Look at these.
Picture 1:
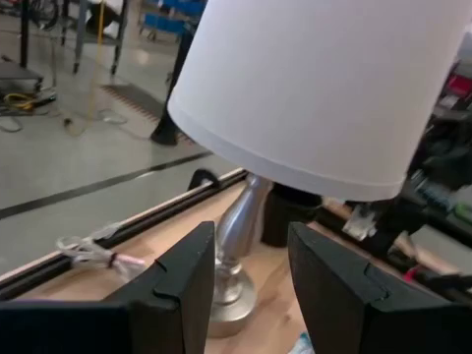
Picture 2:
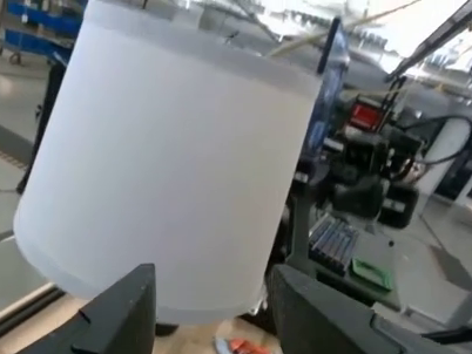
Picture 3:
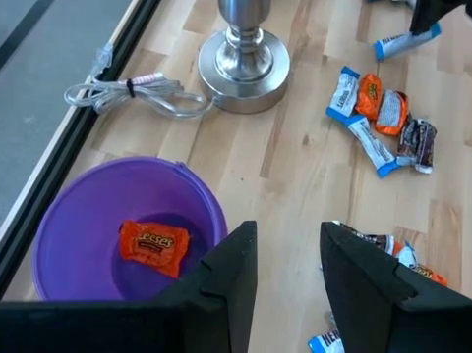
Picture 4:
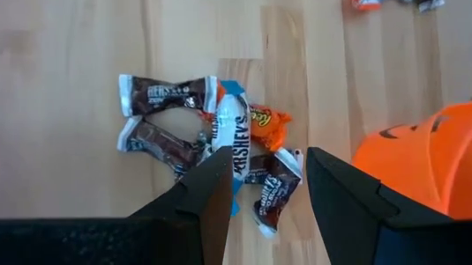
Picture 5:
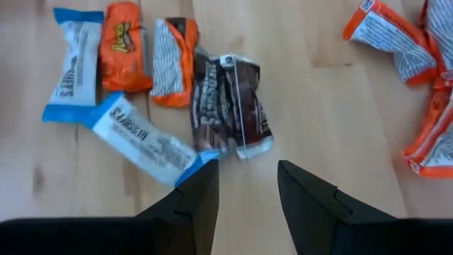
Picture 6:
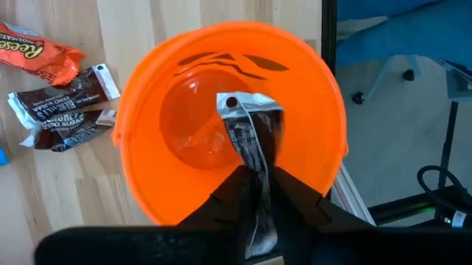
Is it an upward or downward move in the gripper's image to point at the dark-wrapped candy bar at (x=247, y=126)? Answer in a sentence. Move the hand up.
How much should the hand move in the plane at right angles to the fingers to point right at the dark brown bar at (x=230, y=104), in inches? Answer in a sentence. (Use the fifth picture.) Move 0.4 inches left and 0.7 inches up to align with the dark brown bar at (x=230, y=104).
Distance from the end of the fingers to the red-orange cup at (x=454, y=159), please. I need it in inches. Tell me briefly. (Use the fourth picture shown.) Roughly 5.1 inches.
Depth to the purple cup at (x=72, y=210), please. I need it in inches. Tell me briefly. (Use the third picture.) Approximately 10.9 inches.
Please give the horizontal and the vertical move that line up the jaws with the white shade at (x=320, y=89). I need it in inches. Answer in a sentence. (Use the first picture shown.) Adjust 2.2 inches right and 1.5 inches up.
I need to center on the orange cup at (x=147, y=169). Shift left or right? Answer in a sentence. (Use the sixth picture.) For the orange cup at (x=147, y=169), it's left.
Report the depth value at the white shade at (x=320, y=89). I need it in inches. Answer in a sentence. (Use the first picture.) The camera is 8.8 inches from the white shade at (x=320, y=89).
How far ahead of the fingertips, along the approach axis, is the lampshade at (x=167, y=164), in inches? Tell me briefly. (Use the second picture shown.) Close to 6.4 inches.
